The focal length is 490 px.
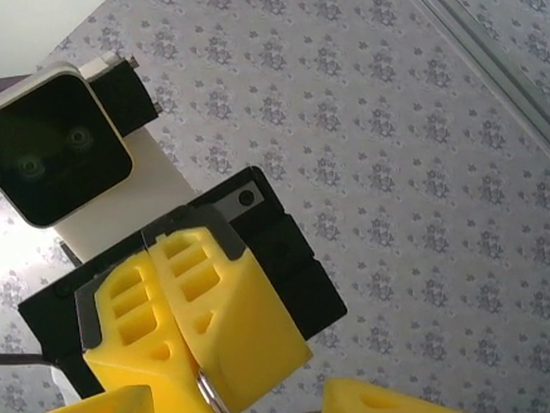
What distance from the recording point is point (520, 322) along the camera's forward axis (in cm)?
81.7

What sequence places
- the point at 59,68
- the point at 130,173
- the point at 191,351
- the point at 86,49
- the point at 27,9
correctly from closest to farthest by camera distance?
1. the point at 191,351
2. the point at 59,68
3. the point at 130,173
4. the point at 86,49
5. the point at 27,9

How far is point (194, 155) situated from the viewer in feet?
2.58

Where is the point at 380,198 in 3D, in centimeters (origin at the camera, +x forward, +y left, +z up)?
(80.4, -16.7, 1.3)

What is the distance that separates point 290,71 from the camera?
79.4 cm

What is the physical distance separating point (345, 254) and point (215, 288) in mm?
694

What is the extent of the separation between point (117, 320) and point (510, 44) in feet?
2.55

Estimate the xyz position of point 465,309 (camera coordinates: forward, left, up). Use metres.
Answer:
(0.813, -0.304, -0.165)

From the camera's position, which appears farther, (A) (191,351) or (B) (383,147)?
(B) (383,147)

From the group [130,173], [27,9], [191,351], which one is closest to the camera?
[191,351]

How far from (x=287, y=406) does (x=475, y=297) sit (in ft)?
1.15

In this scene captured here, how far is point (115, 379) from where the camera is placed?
0.374ft

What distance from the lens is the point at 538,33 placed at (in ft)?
2.25

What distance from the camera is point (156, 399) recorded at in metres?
0.11

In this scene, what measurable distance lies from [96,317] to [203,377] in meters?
0.05

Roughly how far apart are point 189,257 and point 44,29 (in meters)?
2.91

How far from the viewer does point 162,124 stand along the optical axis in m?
0.79

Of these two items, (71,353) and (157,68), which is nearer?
(71,353)

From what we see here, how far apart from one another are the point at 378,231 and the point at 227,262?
0.70 metres

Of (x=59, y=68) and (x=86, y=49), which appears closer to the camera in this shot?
(x=59, y=68)

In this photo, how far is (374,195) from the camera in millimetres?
803

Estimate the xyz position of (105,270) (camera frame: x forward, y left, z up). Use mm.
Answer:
(169, 60, -22)

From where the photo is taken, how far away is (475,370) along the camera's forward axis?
2.675ft
